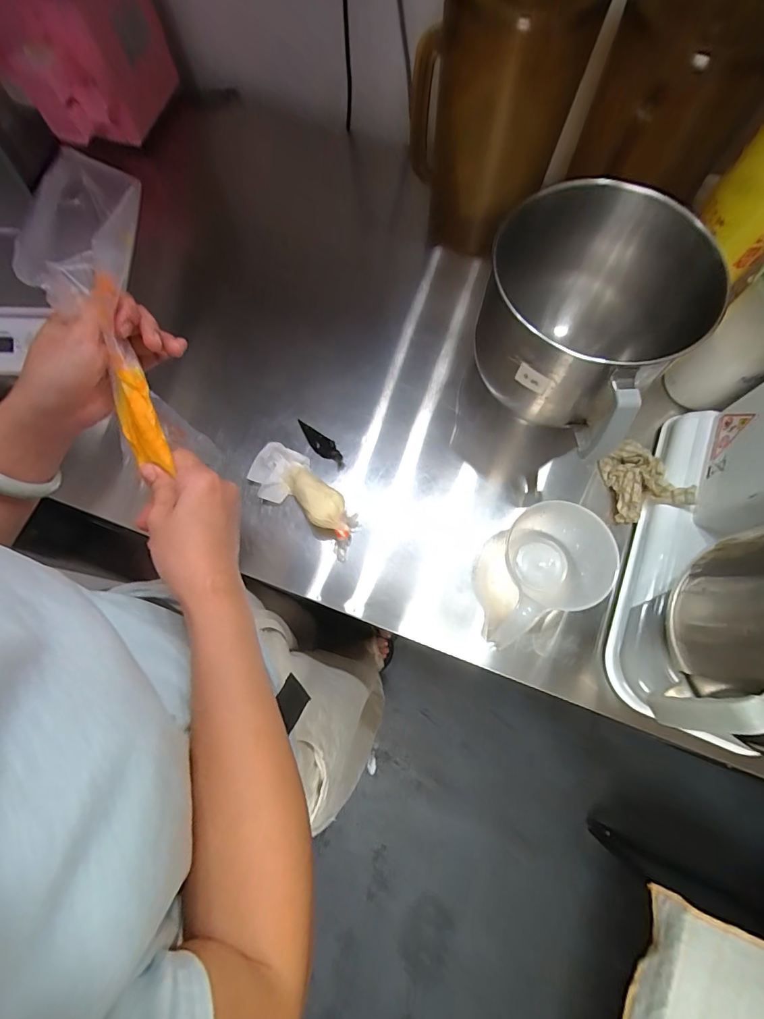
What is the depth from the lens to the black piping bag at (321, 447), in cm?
60.2
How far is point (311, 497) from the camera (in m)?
0.54
